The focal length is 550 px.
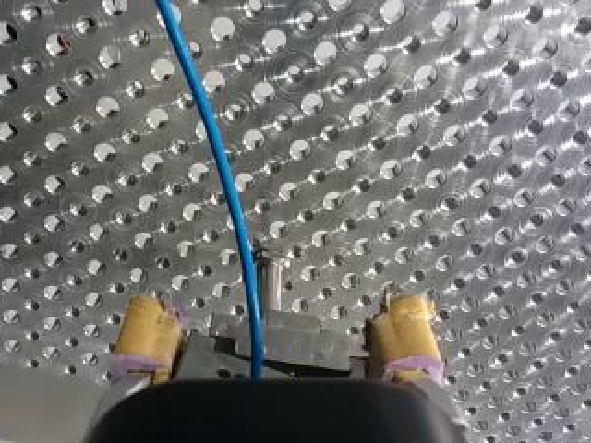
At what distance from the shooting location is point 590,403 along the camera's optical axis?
0.323m

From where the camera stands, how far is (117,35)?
0.215 meters

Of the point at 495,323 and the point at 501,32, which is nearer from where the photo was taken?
the point at 501,32

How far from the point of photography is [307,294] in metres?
0.280

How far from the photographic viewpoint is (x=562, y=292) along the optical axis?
283 mm

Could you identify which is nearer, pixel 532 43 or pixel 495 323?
pixel 532 43

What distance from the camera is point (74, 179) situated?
0.246 metres

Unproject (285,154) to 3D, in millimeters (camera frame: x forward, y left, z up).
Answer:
(242, 4, 29)

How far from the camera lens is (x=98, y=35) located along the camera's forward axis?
215mm

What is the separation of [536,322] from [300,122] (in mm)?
163

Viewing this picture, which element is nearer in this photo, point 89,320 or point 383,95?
point 383,95

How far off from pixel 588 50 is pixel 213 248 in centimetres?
17.7

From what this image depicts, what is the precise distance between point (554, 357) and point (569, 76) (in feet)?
0.502

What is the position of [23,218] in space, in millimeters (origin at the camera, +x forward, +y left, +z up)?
(254, 127, 1)

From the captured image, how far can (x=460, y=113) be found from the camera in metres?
0.236

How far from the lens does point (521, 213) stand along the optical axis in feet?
0.852

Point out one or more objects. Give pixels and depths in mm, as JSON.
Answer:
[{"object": "clip", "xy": [292, 338], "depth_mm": 141}]

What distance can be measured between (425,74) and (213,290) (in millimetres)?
140
